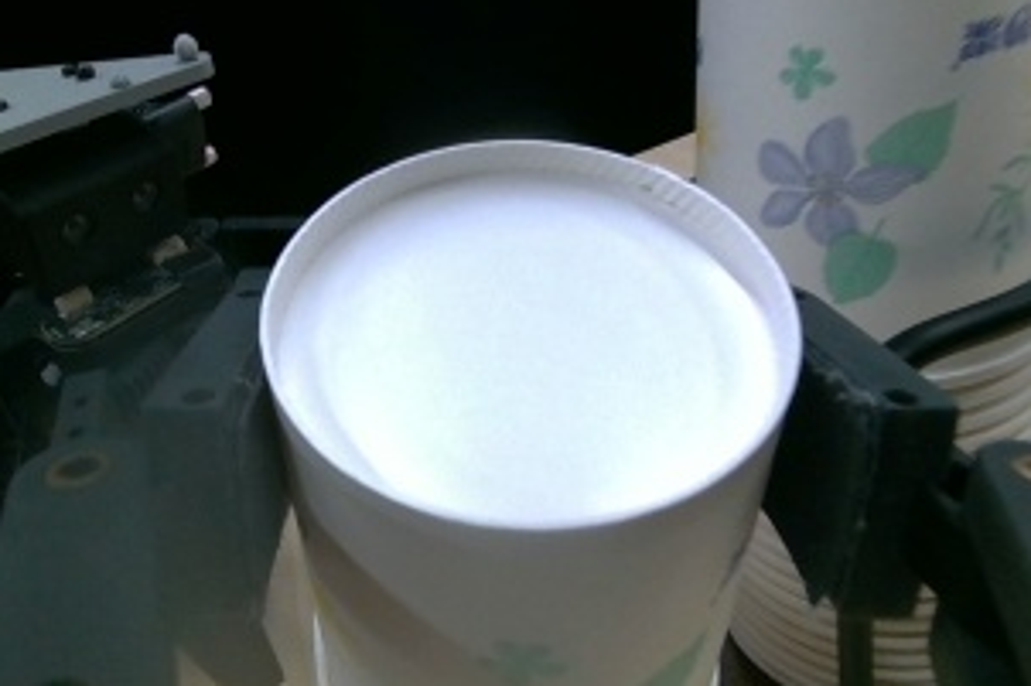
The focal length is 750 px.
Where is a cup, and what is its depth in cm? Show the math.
Location: (527, 435)
Opposite edges: (278, 414), (783, 414)
Size in pixels = 783 - 278 = 505 px
Physical size: about 4.9 cm
Distance = focal length * physical size / size in pixels = 750 * 4.9 / 505 = 7.3 cm
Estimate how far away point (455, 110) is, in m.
1.16
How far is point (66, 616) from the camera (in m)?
0.05
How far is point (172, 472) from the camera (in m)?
0.07
